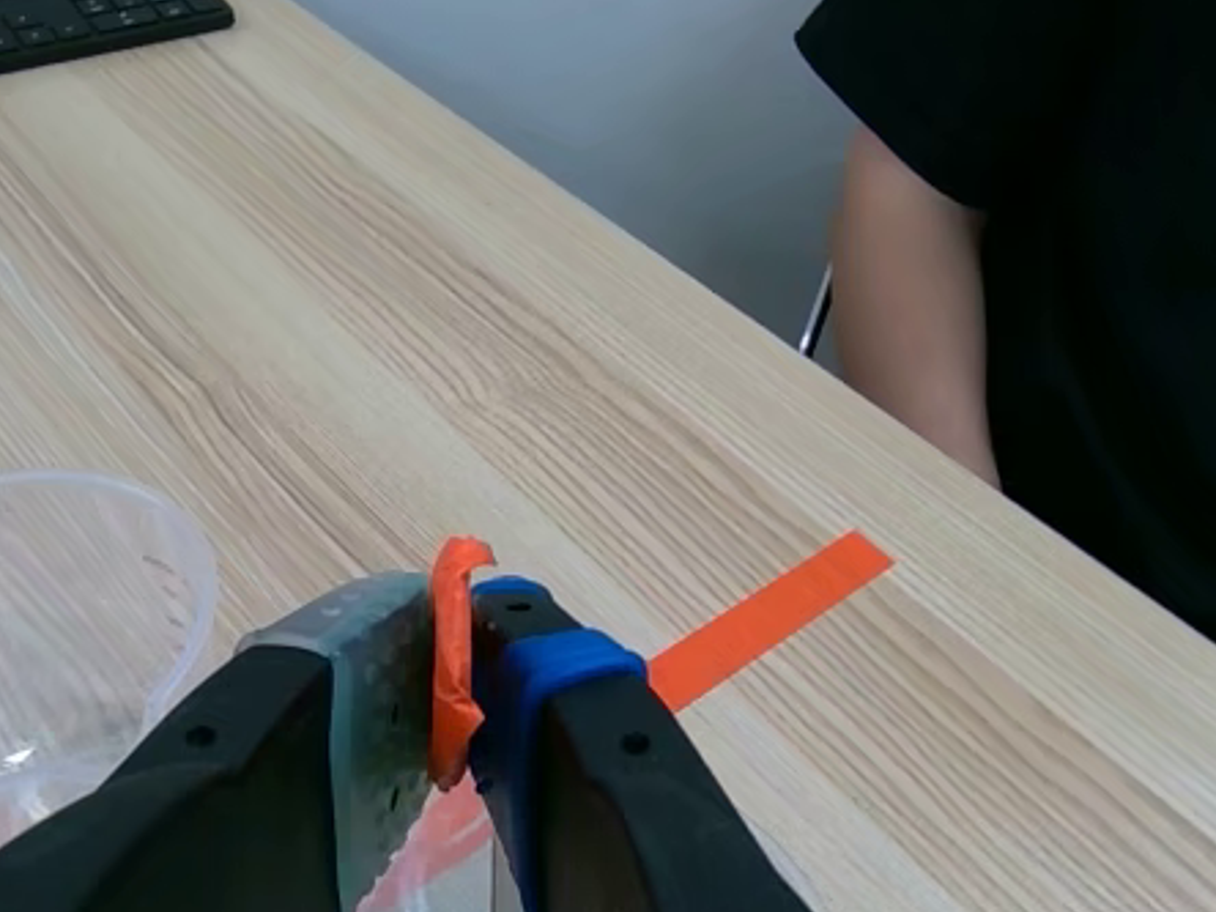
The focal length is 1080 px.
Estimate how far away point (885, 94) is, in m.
0.57
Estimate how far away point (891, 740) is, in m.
0.34
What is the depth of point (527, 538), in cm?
38.2
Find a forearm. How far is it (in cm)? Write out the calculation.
Pixel: (910, 319)
Edge pixels: (832, 312), (982, 303)
Span in pixels = √((982 - 832)² + (312 - 303)²) = 150 px
Real span ≈ 8.3 cm
Depth = focal length · real span / span in pixels = 1080 · 8.3 / 150 = 59.8 cm
